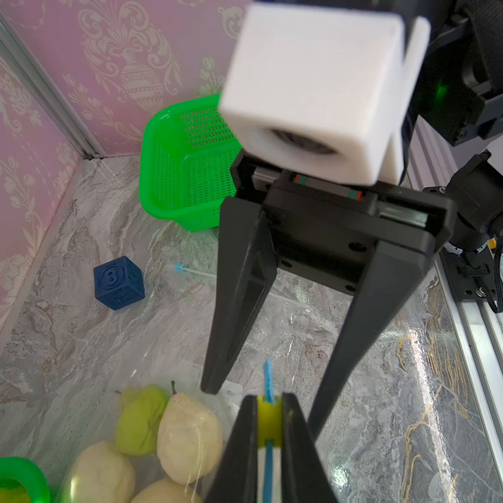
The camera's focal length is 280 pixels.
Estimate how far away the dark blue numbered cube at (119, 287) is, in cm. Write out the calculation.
Actual span ≈ 7.2 cm
Edge pixels: (109, 262), (127, 305)
Apparent span = √((127 − 109)² + (305 − 262)²) = 47 px
Depth = focal length × actual span ÷ apparent span = 280 × 7.2 ÷ 47 = 42.9 cm
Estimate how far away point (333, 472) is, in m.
0.339
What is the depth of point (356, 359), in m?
0.110
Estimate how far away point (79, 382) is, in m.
0.422
